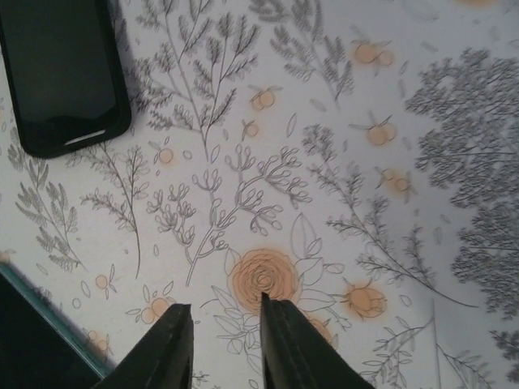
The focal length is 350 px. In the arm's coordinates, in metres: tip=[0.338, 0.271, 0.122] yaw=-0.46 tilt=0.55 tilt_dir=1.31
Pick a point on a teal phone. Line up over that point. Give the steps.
Teal phone: pixel (11, 346)
Where the gripper would land: (259, 273)
Gap right in the image ≈ -0.158 m
Gap up in the image ≈ -0.048 m
Image right, in the arm's axes = (cos(yaw), sin(yaw)) = (cos(-0.46), sin(-0.46)) = (0.896, -0.444)
Image up, in the arm's axes = (-sin(yaw), cos(yaw)) = (0.444, 0.896)
Move = gap right · image right + gap up · image up = -0.158 · (0.896, -0.444) + (-0.048) · (0.444, 0.896) = (-0.163, 0.027) m
Goal = tip + move = (0.338, 0.271) + (-0.163, 0.027) = (0.175, 0.298) m
Length of the move = √((-0.163)² + 0.027²) = 0.165 m
Lined up to begin with (within 0.02 m)? 0.165 ≥ 0.02, so no
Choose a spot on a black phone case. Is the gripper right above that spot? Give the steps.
Black phone case: pixel (42, 141)
Where the gripper would land: (259, 273)
Gap right in the image ≈ -0.134 m
Gap up in the image ≈ 0.082 m
Image right, in the arm's axes = (cos(yaw), sin(yaw)) = (cos(-0.46), sin(-0.46)) = (0.896, -0.444)
Image up, in the arm's axes = (-sin(yaw), cos(yaw)) = (0.444, 0.896)
Move = gap right · image right + gap up · image up = -0.134 · (0.896, -0.444) + 0.082 · (0.444, 0.896) = (-0.084, 0.133) m
Goal = tip + move = (0.338, 0.271) + (-0.084, 0.133) = (0.254, 0.404) m
Length of the move = √((-0.084)² + 0.133²) = 0.157 m
Lined up (within 0.02 m)? 0.157 ≥ 0.02, so no
